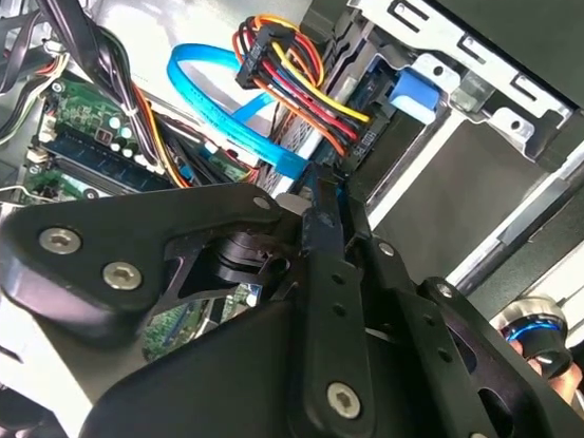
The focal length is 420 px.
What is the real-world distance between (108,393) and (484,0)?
0.426ft

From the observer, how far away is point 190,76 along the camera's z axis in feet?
0.988

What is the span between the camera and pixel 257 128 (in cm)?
31.1

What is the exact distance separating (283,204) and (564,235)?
111 millimetres

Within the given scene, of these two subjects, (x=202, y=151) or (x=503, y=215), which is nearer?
(x=503, y=215)

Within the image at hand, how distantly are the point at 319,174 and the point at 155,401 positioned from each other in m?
0.098

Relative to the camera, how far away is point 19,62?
0.216 m

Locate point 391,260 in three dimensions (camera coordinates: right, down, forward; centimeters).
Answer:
(2.9, 1.2, 12.1)

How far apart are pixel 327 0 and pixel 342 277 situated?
0.082 meters

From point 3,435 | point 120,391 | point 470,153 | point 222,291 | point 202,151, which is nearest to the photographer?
point 120,391

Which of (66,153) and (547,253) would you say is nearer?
(547,253)

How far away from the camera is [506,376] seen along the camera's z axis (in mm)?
95

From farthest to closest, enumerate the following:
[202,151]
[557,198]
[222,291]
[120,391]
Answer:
[202,151] → [557,198] → [222,291] → [120,391]

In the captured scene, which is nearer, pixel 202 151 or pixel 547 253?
pixel 547 253

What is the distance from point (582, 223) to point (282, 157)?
4.47 inches

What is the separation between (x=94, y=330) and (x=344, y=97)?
12.3 cm

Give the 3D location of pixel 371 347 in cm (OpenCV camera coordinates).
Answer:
(1.7, 2.7, 8.7)

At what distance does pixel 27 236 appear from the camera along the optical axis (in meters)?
0.067

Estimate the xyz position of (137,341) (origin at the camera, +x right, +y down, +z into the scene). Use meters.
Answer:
(-0.026, 0.021, 0.072)

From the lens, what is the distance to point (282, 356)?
73mm

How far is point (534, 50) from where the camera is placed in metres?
0.122

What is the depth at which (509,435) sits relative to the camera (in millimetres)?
90

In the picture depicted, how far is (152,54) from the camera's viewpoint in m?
0.294
